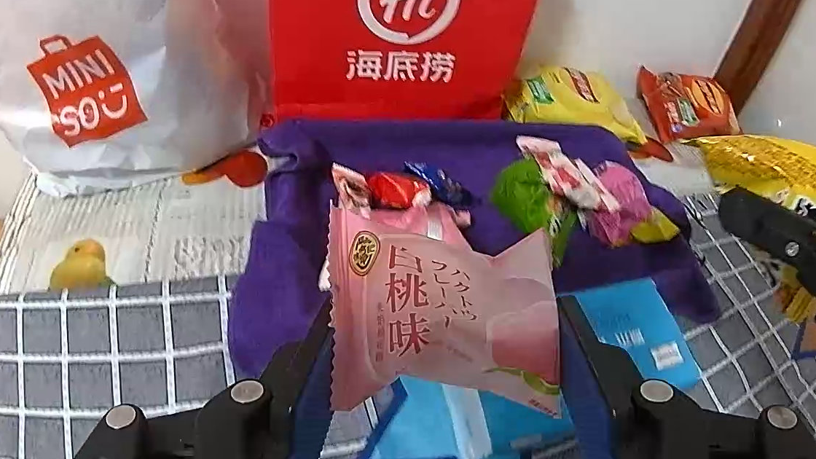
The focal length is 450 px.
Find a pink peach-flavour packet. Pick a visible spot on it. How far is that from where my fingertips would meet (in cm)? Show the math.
Where the fingertips would meet: pixel (448, 306), depth ≈ 13.1 cm
Pink peach-flavour packet: pixel (423, 307), depth ≈ 10.5 cm
Ahead = object depth - fingertip depth = 10.5 - 13.1 = -2.6 cm
Right of the fingertips ≈ -0.6 cm
Down from the fingertips ≈ -0.7 cm
Straight-line distance = sqrt(ahead^2 + right^2 + down^2) = sqrt((-2.6)^2 + (-0.6)^2 + (-0.7)^2) = 2.8 cm
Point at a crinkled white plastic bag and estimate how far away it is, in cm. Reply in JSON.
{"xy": [87, 25], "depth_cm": 21.4}
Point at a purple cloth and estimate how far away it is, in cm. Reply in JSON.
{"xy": [277, 297], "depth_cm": 25.5}
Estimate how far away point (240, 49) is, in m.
0.362
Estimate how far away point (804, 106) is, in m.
0.528
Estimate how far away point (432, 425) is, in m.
0.250
